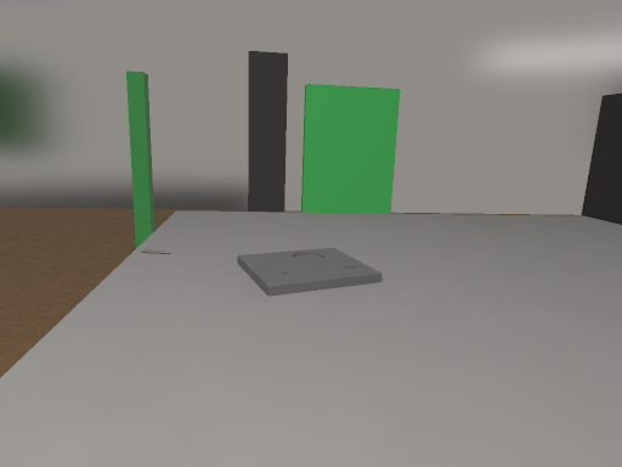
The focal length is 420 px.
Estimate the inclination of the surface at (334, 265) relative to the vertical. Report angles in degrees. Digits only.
90
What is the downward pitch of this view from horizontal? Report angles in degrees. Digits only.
13
